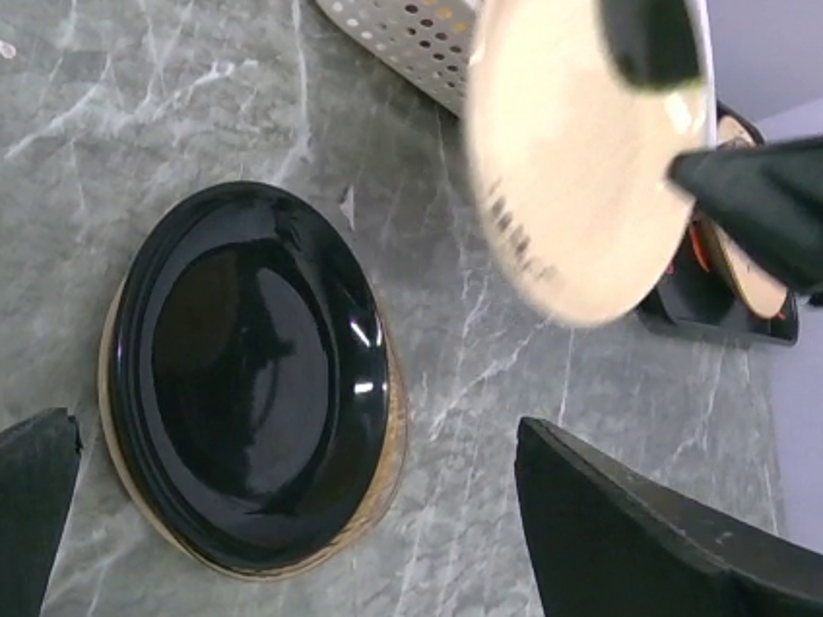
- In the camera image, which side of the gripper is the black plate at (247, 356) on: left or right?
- left
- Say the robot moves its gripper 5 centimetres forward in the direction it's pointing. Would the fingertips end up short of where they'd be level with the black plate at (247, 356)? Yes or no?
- yes
